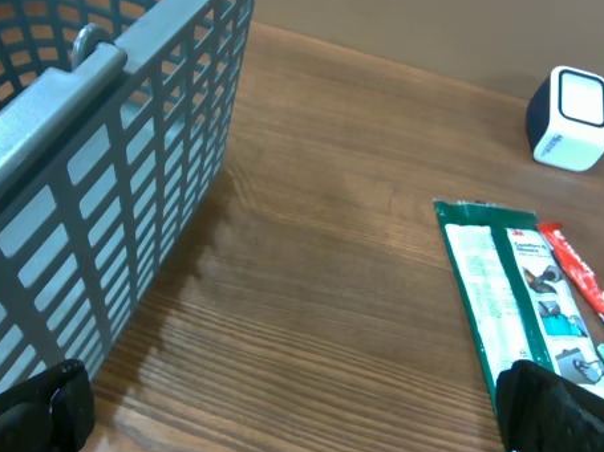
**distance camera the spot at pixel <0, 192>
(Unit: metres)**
0.120

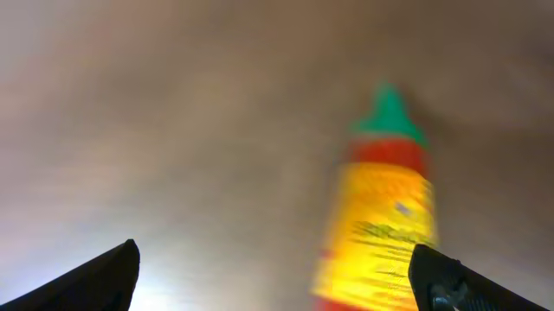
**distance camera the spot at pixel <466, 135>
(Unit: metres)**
0.199

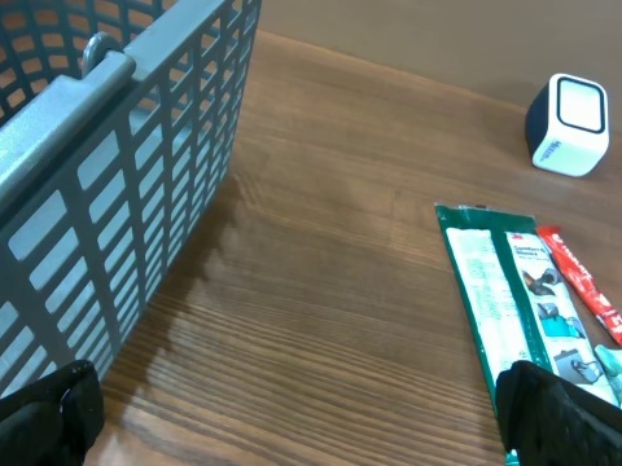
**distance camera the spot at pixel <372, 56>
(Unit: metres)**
0.695

